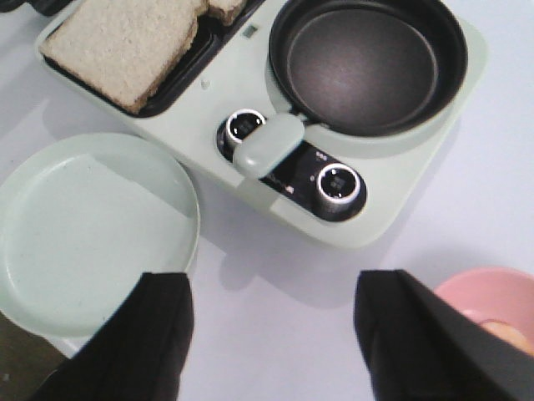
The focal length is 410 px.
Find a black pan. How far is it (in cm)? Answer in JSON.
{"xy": [368, 67], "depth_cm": 36.5}
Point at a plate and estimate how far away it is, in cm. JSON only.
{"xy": [98, 209], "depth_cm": 37.4}
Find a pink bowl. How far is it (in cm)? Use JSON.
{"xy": [485, 292], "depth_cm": 31.9}
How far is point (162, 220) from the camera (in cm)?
36.9
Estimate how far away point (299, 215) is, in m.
0.315
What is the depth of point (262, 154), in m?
0.287
